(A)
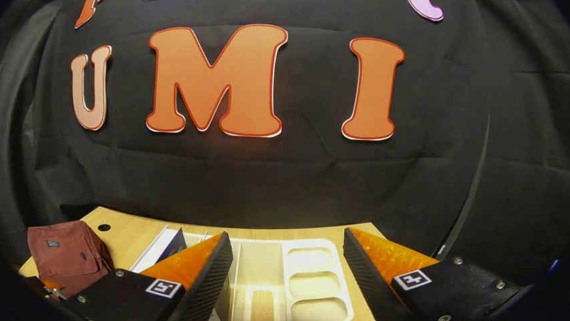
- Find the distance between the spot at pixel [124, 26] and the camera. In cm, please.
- It's roughly 13.3 centimeters from the lens.
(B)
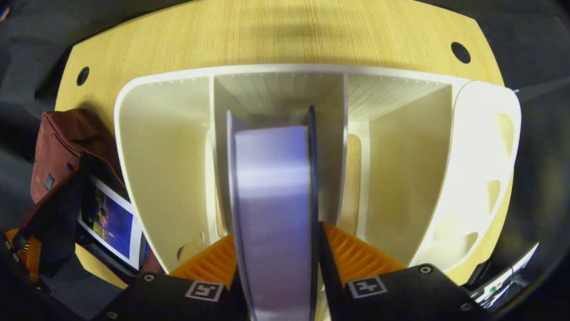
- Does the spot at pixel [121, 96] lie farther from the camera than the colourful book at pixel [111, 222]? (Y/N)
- N
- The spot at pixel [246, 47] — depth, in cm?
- Maybe 28.5 centimeters.
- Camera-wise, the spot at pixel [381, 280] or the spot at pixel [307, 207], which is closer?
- It looks like the spot at pixel [381, 280] is nearer.
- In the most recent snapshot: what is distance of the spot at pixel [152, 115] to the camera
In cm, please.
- Estimated at 17.4 centimeters.
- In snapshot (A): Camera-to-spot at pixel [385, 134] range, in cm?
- Around 18.1 centimeters.
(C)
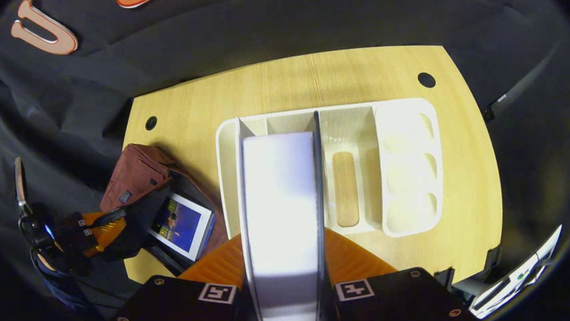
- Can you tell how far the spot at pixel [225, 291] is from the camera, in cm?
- Estimated at 7.3 centimeters.
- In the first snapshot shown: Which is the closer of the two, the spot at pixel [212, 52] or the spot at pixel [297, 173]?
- The spot at pixel [212, 52] is nearer.
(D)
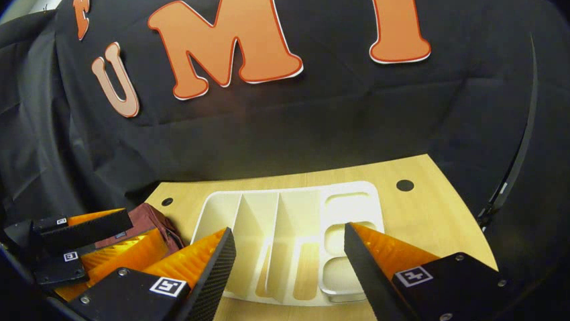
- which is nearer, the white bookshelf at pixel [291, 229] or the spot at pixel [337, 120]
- Should be the white bookshelf at pixel [291, 229].
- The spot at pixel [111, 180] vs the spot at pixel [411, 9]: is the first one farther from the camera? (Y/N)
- Y
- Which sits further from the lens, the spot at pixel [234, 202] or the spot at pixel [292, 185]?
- The spot at pixel [292, 185].
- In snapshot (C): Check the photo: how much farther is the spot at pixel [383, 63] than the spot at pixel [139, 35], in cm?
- About 17.6 centimeters further away.
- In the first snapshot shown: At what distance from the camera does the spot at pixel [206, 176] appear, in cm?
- It's 19.1 centimeters away.
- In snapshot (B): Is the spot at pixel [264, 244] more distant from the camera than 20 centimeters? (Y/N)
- N
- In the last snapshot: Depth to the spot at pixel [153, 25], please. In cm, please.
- 37.0 centimeters or so.
